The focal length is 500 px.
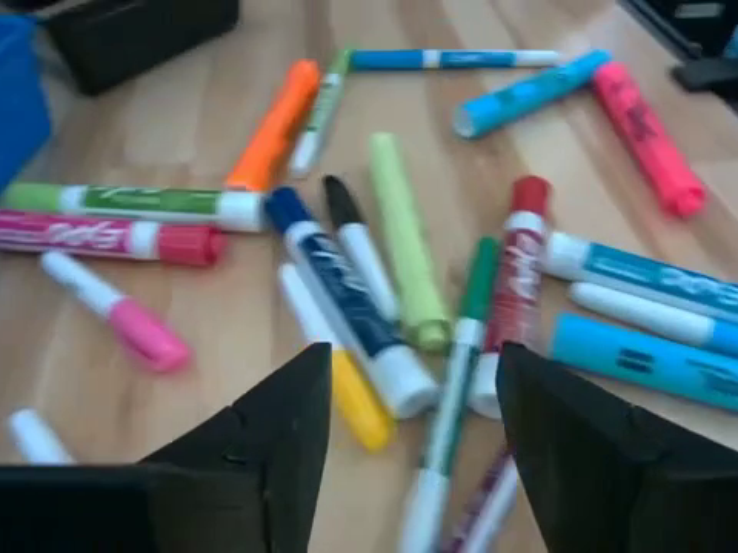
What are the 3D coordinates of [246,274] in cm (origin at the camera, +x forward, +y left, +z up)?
(21.6, 5.3, 0.1)

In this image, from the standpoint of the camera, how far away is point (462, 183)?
254 millimetres

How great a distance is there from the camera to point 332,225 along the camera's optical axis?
228mm

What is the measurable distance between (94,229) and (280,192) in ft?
0.27

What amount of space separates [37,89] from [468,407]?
0.27m

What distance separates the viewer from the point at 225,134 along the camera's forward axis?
28.3 centimetres

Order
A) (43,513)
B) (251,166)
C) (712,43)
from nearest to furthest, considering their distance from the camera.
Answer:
(43,513), (251,166), (712,43)

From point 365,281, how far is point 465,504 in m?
0.09

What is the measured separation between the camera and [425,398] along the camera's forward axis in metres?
0.17

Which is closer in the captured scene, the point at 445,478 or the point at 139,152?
the point at 445,478

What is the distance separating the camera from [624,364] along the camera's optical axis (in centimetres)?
17.5

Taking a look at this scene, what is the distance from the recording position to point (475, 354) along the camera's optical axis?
0.18 meters

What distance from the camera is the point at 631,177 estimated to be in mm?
256

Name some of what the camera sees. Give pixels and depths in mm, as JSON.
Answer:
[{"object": "yellow marker", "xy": [357, 403], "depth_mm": 168}]

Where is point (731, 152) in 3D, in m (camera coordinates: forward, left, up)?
(0.269, -0.198, 0.068)

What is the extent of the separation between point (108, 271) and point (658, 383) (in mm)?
225

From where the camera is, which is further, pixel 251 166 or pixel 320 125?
pixel 320 125

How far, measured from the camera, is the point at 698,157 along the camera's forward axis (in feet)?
0.87
